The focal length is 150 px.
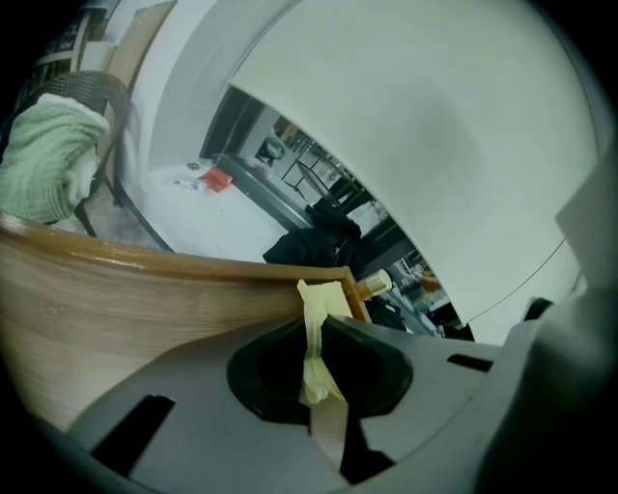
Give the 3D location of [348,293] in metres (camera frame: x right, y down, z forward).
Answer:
(0.041, 0.056, 0.158)

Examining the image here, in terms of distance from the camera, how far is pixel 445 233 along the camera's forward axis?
0.411 m

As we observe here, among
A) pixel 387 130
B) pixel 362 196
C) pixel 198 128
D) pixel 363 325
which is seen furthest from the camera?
pixel 362 196

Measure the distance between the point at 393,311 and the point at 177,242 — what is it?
966mm

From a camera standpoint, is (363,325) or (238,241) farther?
(238,241)

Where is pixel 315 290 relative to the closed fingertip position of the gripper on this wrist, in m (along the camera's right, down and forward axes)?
(-0.005, -0.017, 0.003)

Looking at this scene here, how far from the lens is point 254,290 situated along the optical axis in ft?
0.331

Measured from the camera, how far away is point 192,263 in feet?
0.235

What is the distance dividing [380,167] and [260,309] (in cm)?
45.5

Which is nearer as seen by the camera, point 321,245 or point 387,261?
point 321,245

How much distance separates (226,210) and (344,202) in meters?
0.988

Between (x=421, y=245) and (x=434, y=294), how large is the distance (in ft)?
4.115

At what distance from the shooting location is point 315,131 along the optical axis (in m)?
0.361

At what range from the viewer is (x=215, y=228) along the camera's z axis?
0.423 m

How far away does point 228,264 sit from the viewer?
0.087 meters

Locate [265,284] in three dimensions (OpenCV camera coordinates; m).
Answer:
(-0.036, 0.031, 0.109)

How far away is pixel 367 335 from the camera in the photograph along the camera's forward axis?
0.065 meters

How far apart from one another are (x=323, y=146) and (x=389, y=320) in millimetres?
842

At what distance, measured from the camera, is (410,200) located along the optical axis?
396 millimetres

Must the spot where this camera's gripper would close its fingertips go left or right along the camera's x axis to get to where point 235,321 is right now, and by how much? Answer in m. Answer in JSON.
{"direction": "left", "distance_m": 0.057}

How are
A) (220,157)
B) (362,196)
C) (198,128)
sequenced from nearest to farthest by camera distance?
(198,128) → (220,157) → (362,196)

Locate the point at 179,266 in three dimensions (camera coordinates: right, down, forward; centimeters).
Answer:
(-7.5, 1.3, 6.6)

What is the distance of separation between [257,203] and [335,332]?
2.124 feet

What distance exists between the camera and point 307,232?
21.11 inches

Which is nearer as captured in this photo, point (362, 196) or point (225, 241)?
point (225, 241)

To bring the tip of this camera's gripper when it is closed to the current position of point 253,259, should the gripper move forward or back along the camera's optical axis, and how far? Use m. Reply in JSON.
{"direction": "forward", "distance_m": 0.346}

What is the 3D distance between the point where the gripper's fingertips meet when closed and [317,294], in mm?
14
